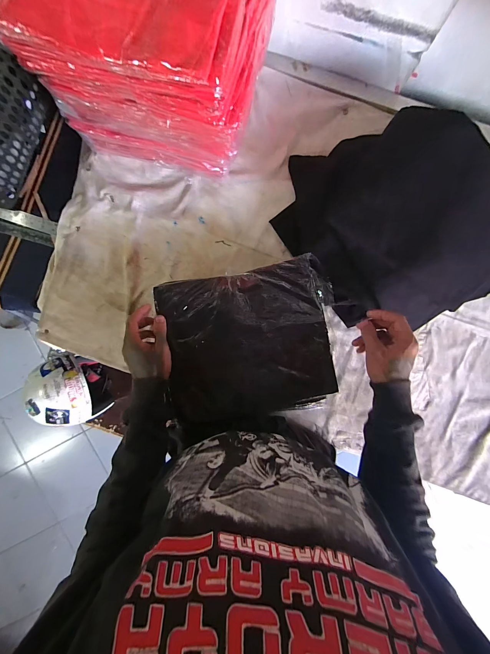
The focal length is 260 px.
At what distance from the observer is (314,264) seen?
47.1 centimetres

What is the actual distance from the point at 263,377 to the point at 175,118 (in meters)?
0.445

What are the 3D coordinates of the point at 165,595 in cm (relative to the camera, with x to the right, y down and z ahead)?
(-5.9, 20.0, 19.2)

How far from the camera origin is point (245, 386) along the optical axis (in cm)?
48.7

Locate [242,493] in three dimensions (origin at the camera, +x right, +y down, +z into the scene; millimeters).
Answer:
(-2, 183, 284)

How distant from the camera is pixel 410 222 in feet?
1.457

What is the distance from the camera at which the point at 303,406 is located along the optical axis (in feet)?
1.639

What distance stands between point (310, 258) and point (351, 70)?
39.2 centimetres

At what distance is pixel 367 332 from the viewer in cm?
42.5

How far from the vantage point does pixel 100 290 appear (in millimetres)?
567

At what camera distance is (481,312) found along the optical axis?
543 millimetres

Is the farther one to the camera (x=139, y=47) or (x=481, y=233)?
(x=481, y=233)

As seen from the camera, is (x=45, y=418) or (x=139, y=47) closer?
(x=139, y=47)

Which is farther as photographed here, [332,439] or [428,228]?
[332,439]

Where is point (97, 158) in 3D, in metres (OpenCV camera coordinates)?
(-0.314, -0.359, 0.548)

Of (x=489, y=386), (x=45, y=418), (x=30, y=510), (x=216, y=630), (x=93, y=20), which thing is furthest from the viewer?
(x=30, y=510)

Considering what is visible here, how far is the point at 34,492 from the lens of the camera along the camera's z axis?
4.783 ft

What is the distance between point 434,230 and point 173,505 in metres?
0.557

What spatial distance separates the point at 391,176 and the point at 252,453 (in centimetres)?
50.7

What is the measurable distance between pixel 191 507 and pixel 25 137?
751 millimetres

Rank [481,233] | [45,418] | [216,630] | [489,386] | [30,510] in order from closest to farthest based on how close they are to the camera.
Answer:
[216,630] < [481,233] < [489,386] < [45,418] < [30,510]

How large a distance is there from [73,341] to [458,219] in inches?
31.23

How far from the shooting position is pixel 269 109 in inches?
21.26
